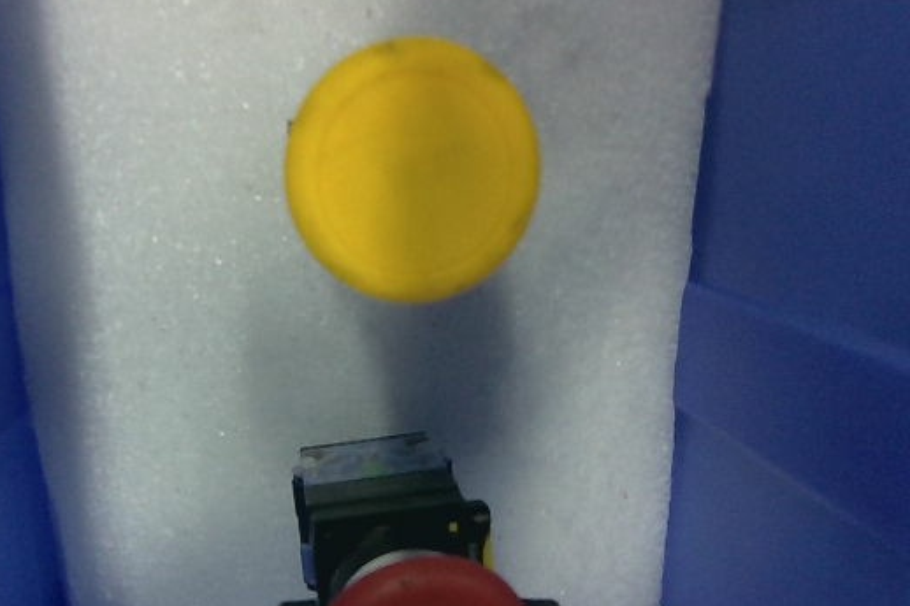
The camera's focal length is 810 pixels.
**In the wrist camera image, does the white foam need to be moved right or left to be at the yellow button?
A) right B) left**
A

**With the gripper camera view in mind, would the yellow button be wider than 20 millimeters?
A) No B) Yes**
B

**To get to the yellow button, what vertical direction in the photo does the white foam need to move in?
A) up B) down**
A

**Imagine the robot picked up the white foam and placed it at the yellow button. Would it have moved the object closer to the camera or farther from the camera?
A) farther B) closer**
B

